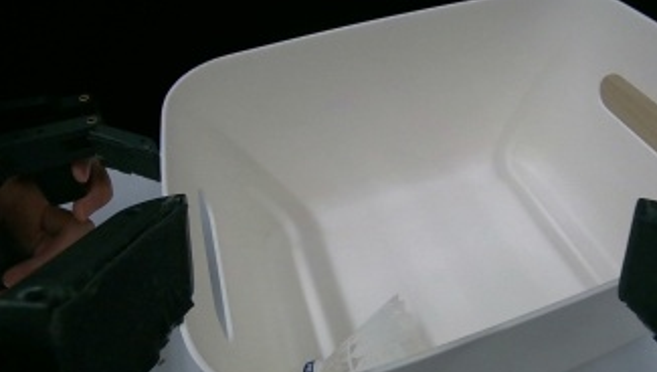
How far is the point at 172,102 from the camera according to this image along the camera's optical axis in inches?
8.62

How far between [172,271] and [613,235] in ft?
1.003

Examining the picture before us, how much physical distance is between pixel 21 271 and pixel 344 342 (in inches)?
7.38

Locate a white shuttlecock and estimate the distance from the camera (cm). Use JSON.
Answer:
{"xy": [368, 346], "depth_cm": 26.4}

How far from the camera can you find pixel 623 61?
25.4 centimetres

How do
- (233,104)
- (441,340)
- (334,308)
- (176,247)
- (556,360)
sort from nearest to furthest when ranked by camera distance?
1. (176,247)
2. (556,360)
3. (233,104)
4. (441,340)
5. (334,308)

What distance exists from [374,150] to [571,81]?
0.145 meters

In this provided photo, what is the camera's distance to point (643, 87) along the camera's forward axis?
245 millimetres

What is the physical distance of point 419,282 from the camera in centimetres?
29.8

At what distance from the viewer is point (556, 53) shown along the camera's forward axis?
0.289 meters

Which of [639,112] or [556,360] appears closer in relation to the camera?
[556,360]

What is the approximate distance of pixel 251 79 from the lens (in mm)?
244

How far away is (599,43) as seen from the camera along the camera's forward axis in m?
0.266

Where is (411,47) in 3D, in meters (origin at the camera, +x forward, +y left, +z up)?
(0.263, -0.051, 0.084)

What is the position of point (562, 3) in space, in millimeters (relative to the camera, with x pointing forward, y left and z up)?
(265, -149, 116)

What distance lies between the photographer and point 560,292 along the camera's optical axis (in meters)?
0.281

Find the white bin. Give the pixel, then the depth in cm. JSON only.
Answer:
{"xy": [419, 106], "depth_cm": 29.9}

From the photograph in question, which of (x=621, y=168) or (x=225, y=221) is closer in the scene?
(x=225, y=221)

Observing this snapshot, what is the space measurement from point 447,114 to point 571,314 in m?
0.196
